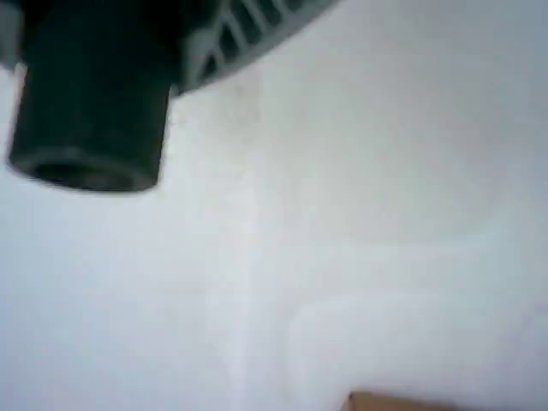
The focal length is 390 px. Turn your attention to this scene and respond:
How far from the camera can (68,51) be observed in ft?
0.174

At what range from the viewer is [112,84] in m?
0.054

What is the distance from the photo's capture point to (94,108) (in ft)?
0.171

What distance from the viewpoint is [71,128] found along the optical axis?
0.051 metres

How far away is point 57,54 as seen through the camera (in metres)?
0.053

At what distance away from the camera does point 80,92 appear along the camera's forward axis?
2.05 inches

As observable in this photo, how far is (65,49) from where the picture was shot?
53 mm

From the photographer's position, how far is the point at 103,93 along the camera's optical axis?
2.08 inches

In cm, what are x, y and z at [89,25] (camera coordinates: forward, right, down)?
(5.4, -2.7, -2.5)

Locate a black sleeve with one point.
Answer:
(86,111)
